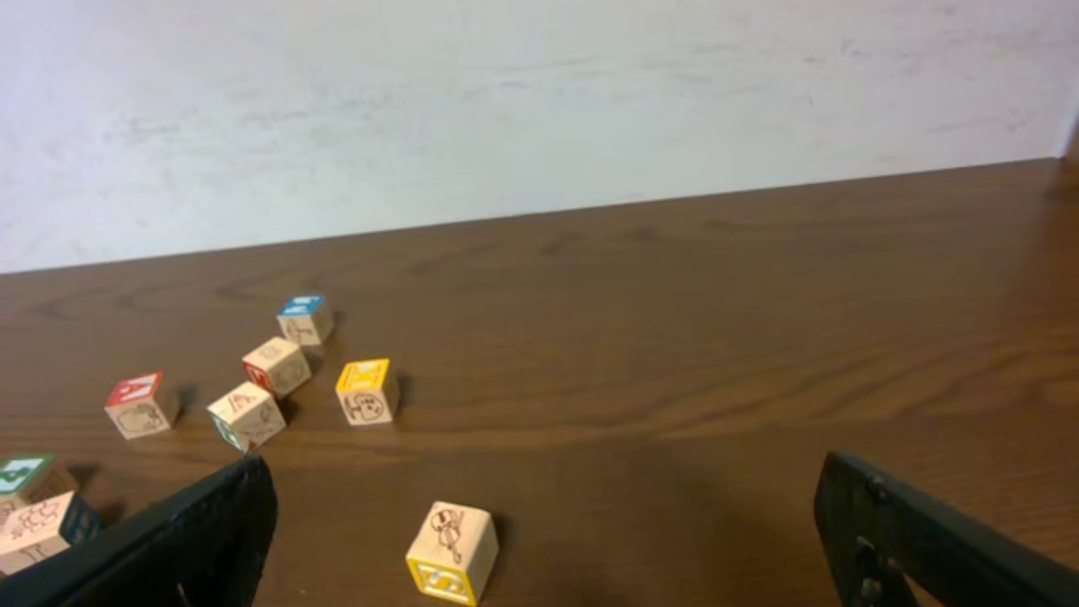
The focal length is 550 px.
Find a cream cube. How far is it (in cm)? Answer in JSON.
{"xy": [275, 365], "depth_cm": 37.4}
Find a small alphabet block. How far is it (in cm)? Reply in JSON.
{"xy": [456, 545], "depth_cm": 24.3}
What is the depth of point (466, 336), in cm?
43.0
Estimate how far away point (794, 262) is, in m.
0.464
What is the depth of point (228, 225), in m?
0.612
